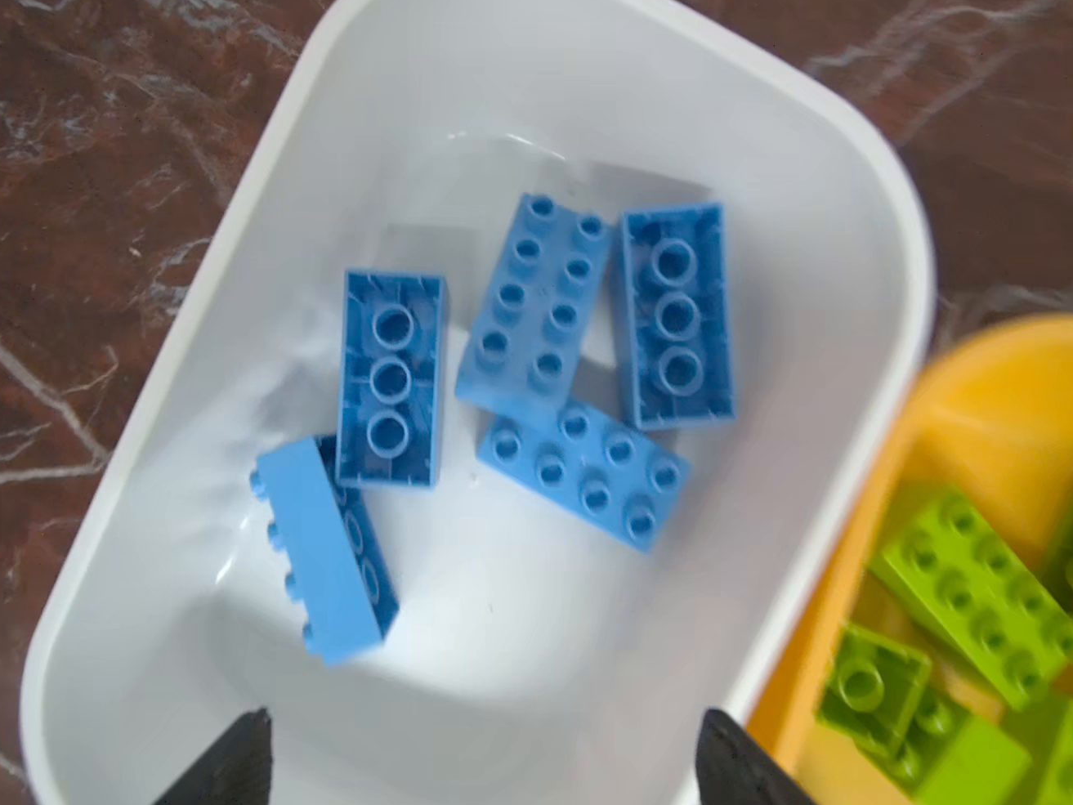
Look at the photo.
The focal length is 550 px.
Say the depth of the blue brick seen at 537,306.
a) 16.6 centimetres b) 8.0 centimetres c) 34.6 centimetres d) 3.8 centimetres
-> a
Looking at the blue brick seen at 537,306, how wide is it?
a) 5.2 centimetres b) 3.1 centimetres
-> b
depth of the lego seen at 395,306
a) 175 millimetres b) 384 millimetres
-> a
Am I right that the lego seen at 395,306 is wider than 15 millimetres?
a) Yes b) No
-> a
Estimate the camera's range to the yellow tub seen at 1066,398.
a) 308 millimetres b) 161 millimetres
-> b
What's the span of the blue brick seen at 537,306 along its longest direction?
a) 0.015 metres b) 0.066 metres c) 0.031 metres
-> b
